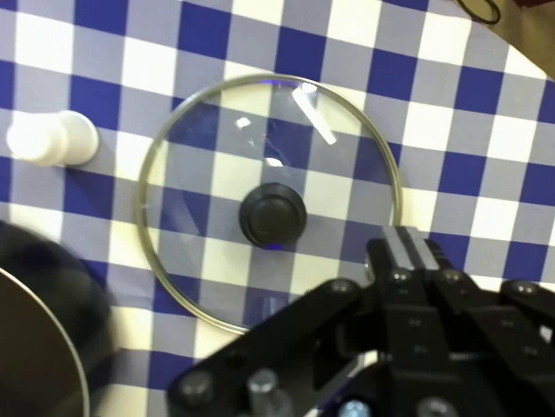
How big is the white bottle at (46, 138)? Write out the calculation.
Real size ≈ 7.4 cm
Opposite edges: (6, 140), (99, 137)
Apparent size = sqrt((99 - 6)^2 + (140 - 137)^2) = 93 px
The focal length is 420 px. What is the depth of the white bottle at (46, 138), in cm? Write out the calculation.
Depth = focal length * real size / apparent size = 420 * 7.4 / 93 = 33.4 cm
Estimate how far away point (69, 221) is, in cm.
39.5
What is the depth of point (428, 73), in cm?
39.8
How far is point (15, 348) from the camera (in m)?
0.41
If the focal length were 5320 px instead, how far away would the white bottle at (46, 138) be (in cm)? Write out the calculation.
Depth = focal length * real size / apparent size = 5320 * 7.4 / 93 = 423.3 cm
